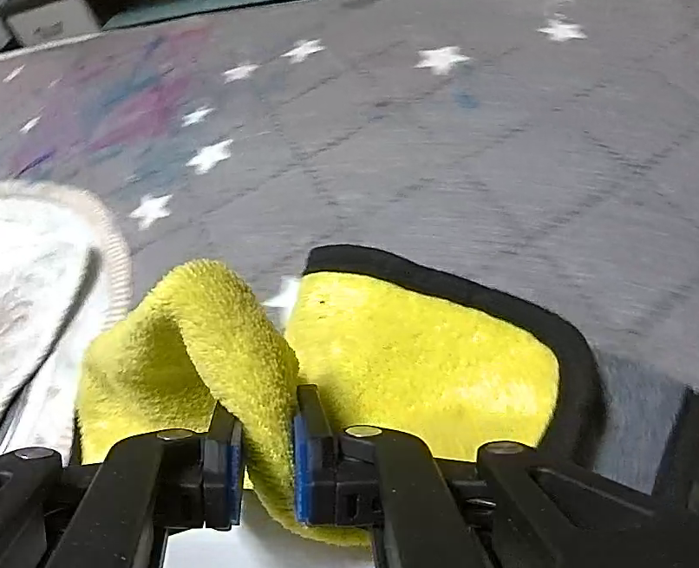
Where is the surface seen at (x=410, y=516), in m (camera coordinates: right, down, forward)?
(0.008, 0.027, 0.072)

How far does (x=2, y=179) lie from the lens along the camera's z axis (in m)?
0.38

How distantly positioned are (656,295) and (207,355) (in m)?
0.15

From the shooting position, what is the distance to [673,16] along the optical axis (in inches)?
11.43

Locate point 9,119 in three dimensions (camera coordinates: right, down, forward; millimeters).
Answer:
(-262, -127, 441)

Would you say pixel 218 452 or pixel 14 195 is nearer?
pixel 218 452

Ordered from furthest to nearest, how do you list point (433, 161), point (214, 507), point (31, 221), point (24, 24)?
point (24, 24), point (31, 221), point (433, 161), point (214, 507)

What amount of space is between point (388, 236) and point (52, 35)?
2.31m

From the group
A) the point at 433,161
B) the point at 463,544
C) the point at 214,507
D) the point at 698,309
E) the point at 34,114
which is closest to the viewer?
the point at 463,544

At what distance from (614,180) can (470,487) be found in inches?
7.32

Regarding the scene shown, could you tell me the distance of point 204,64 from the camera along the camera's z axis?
39.0 cm

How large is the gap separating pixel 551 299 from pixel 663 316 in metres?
0.04

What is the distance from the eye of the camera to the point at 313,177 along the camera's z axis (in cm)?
28.7

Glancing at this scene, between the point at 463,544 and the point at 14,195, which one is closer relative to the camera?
the point at 463,544

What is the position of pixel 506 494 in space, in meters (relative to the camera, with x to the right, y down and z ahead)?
(0.020, 0.027, 0.078)

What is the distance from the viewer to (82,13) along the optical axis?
1.99 metres

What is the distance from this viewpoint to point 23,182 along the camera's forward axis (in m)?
0.37

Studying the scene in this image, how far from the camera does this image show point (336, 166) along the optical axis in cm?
28.7

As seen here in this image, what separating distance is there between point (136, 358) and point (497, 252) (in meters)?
0.14

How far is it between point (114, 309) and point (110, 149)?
0.438 ft

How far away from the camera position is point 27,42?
2120 mm

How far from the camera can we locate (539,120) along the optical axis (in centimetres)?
26.9

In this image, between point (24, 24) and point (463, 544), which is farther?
point (24, 24)
